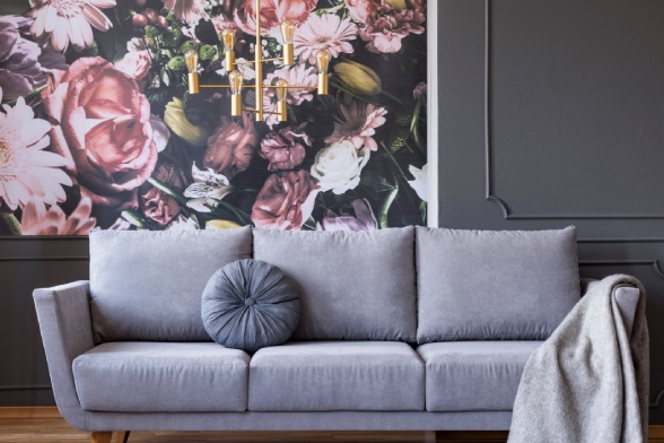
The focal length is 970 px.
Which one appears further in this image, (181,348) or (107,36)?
(107,36)

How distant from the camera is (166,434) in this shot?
14.2ft

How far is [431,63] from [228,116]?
3.25 feet

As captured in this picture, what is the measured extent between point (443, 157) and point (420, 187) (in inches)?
12.0

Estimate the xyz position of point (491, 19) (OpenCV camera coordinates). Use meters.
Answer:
(0.72, -0.91, 4.39)

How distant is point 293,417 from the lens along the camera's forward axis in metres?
3.50

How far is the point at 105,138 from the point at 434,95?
157 centimetres

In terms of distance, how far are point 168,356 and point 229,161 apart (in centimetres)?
137

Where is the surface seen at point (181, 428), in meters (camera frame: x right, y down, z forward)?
(-0.54, 0.75, 3.50)

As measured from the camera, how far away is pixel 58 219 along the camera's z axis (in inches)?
181

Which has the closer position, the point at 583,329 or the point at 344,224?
the point at 583,329

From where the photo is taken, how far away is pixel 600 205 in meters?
4.37

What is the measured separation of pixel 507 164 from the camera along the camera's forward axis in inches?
172

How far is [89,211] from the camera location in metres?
4.62

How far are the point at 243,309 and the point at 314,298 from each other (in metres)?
0.33

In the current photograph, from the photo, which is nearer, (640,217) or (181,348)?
(181,348)

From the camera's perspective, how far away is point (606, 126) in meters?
4.38

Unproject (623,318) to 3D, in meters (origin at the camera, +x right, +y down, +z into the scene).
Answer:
(1.05, 0.35, 3.49)

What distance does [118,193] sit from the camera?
15.2 feet

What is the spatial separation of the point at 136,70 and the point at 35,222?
0.86 meters

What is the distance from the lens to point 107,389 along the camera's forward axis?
11.3 ft
